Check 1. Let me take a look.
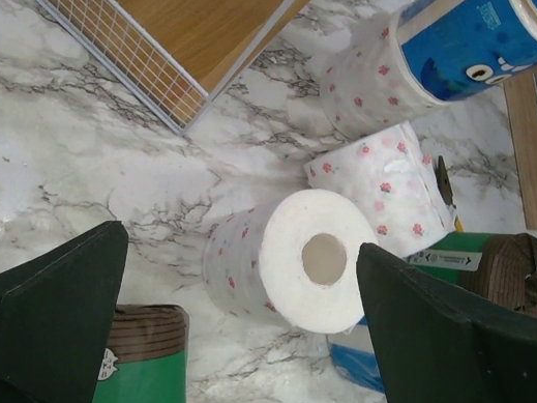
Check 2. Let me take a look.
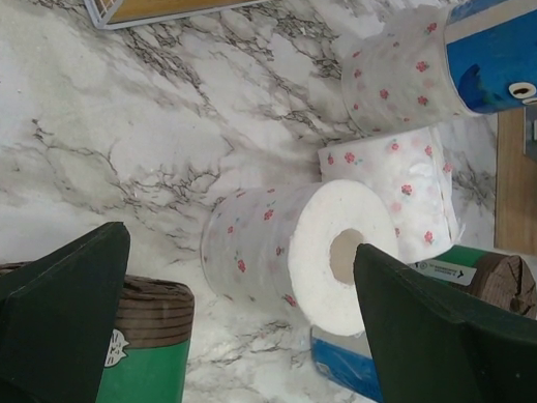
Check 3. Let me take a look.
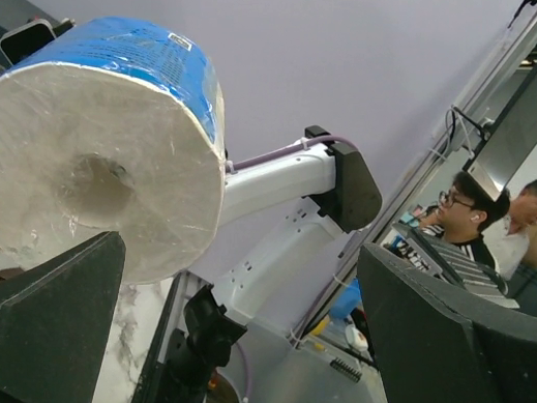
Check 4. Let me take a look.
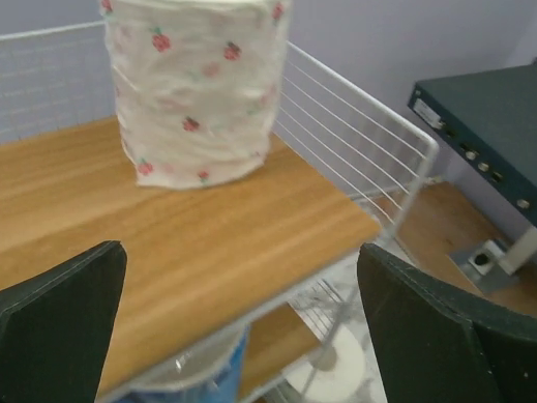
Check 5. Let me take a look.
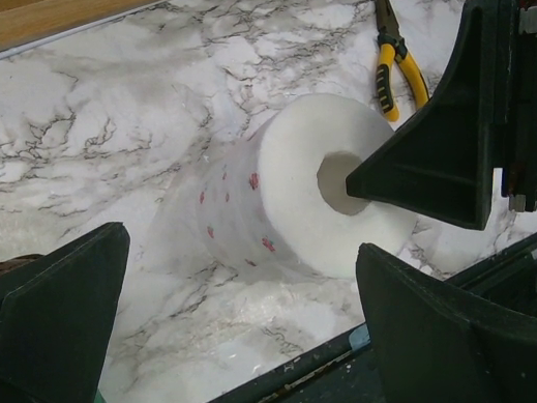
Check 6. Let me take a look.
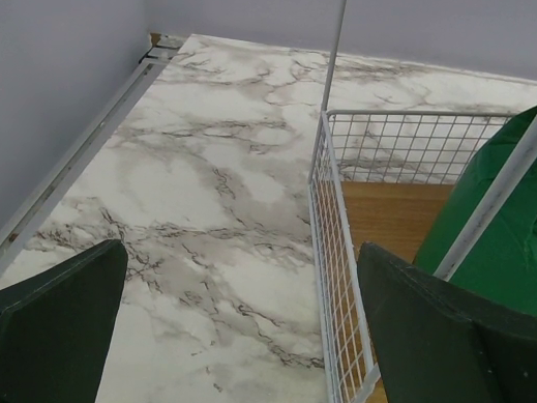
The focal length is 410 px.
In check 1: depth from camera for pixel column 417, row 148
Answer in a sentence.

Pixel column 417, row 148 appears at a camera distance of 38.6 centimeters.

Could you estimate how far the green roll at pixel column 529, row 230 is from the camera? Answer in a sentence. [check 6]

Seen from the camera, the green roll at pixel column 529, row 230 lies at a depth of 17.1 centimeters.

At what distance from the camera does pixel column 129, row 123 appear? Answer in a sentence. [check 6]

The picture puts pixel column 129, row 123 at a depth of 41.2 centimeters.

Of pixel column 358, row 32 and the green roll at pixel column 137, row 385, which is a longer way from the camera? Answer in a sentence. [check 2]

Depth comparison of pixel column 358, row 32 and the green roll at pixel column 137, row 385: the farther is pixel column 358, row 32.

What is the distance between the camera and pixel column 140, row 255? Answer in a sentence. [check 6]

The z-distance from the camera to pixel column 140, row 255 is 30.3 centimeters.

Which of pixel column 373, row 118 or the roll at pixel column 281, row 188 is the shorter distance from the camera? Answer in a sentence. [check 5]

In the comparison between pixel column 373, row 118 and the roll at pixel column 281, row 188, the closer to the camera is the roll at pixel column 281, row 188.

